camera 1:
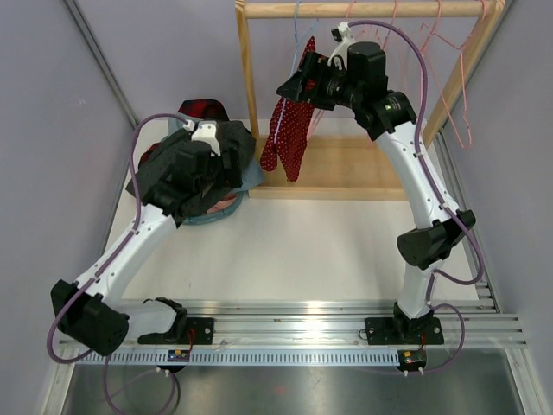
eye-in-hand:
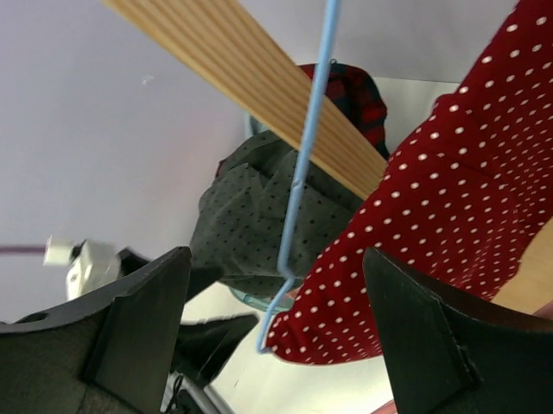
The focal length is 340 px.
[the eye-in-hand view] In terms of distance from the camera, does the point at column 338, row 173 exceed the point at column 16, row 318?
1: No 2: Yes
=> 1: No
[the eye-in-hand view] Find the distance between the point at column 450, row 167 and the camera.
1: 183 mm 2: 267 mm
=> 1: 183 mm
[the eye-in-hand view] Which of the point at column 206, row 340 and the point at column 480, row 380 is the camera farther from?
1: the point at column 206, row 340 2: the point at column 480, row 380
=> 1: the point at column 206, row 340
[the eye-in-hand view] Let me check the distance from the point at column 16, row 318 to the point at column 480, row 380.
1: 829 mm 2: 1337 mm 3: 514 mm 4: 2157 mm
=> 1: 829 mm
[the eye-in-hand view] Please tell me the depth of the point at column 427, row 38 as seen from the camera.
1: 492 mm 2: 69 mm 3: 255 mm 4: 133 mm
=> 1: 492 mm
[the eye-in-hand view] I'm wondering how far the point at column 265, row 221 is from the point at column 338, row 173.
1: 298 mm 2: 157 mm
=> 2: 157 mm
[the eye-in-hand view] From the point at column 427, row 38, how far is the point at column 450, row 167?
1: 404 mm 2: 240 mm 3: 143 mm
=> 1: 404 mm
